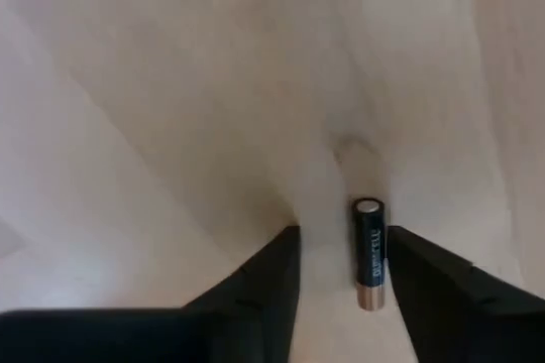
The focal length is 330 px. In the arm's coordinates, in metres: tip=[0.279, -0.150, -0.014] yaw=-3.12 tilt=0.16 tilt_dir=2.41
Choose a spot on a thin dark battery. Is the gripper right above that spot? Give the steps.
Thin dark battery: pixel (368, 232)
Spot straight below the gripper: (343, 239)
Gap right in the image: about 0.004 m
Gap up in the image: about 0.012 m
Image right, in the arm's axes = (cos(yaw), sin(yaw)) = (cos(-3.12), sin(-3.12)) = (-1.000, -0.022)
Image up, in the arm's axes = (-sin(yaw), cos(yaw)) = (0.022, -1.000)
Move = gap right * image right + gap up * image up = 0.004 * (-1.000, -0.022) + 0.012 * (0.022, -1.000) = (-0.004, -0.012) m
Target = tip + move = (0.279, -0.150) + (-0.004, -0.012) = (0.275, -0.162) m
Length of the move = sqrt((-0.004)^2 + (-0.012)^2) = 0.013 m
Lined up (within 0.02 m)? 0.013 < 0.02, so yes
